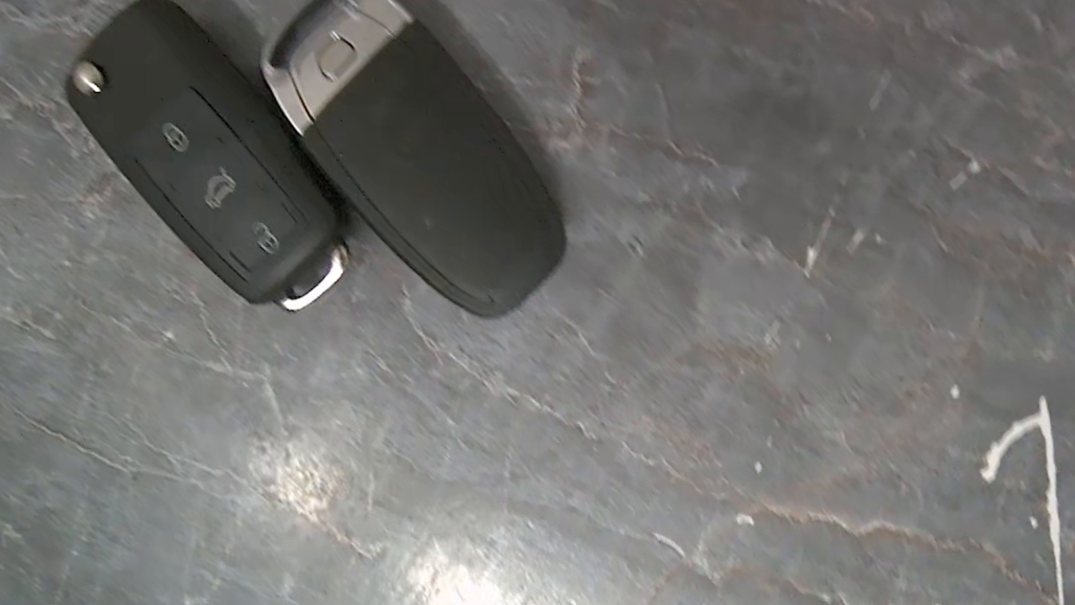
Input: Determine the physical width of the black flip key fob @ (180, 117). [cm]
Output: The black flip key fob @ (180, 117): about 3.5 cm.
